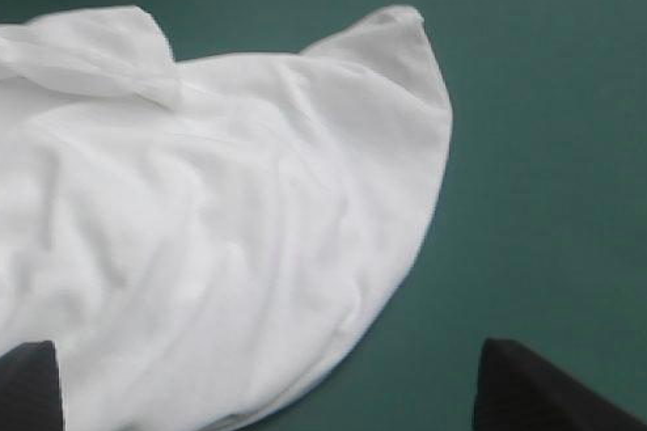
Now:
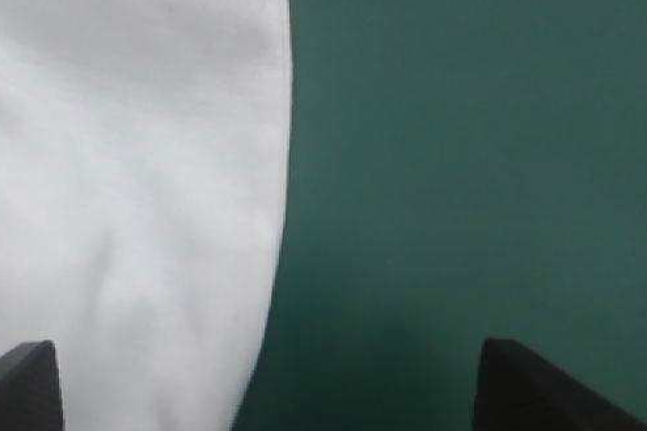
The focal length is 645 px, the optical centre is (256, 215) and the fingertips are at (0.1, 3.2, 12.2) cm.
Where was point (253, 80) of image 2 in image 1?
[428, 155]
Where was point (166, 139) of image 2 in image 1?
[379, 170]
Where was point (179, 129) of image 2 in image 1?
[387, 167]
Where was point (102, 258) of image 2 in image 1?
[344, 206]
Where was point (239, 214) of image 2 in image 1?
[409, 207]
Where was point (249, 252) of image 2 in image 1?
[411, 223]
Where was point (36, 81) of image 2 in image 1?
[324, 133]
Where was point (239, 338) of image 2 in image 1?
[400, 257]
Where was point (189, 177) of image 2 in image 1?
[387, 187]
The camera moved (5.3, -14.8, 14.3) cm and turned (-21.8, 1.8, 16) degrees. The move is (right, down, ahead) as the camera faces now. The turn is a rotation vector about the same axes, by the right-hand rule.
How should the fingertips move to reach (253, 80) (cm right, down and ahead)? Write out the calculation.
Match in image 1: (428, 155)
Lens distortion: small
Corrected for the turn = (428, 155) rotated by (21.8, -1.8, -16) degrees = (365, -161)
Parallax in y = -161 - 80 = -241 px
Pixels from centre = -161 - 215 = -376 px
Depth = (focal length × move down - pixels from centre × move ahead) / parallax = (645 × (-14.8) - (-376) × 14.3) / (-241) = (-9546 - (-5376.8)) / (-241) = -4169.2 / (-241) = 17.3 cm
Right of the camera = (x - centre x) × depth / focal length = (253 - 256) × 17.3 / 645 = -0.1 cm
Down from the camera = (y - centre y) × depth / focal length = (80 - 215) × 17.3 / 645 = -3.6 cm
From the fingertips = (right, down, depth) - fingertips = (-0.1, -3.6, 17.3) - (0.1, 3.2, 12.2) = (-0.2, -6.8, 5.1) cm
Between the fingers? no
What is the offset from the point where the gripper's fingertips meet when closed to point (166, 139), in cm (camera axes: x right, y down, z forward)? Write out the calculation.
Match in image 1: (379, 170)
Lens distortion: small
Corrected for the turn = (379, 170) rotated by (21.8, -1.8, -16) degrees = (315, -127)
Parallax in y = -127 - 139 = -266 px
Pixels from centre = -127 - 215 = -342 px
Depth = (focal length × move down - pixels from centre × move ahead) / parallax = (645 × (-14.8) - (-342) × 14.3) / (-266) = (-9546 - (-4890.6)) / (-266) = -4655.4 / (-266) = 17.5 cm
Right of the camera = (x - centre x) × depth / focal length = (166 - 256) × 17.5 / 645 = -2.4 cm
Down from the camera = (y - centre y) × depth / focal length = (139 - 215) × 17.5 / 645 = -2.1 cm
From the fingertips = (right, down, depth) - fingertips = (-2.4, -2.1, 17.5) - (0.1, 3.2, 12.2) = (-2.5, -5.3, 5.3) cm
Between the fingers? no
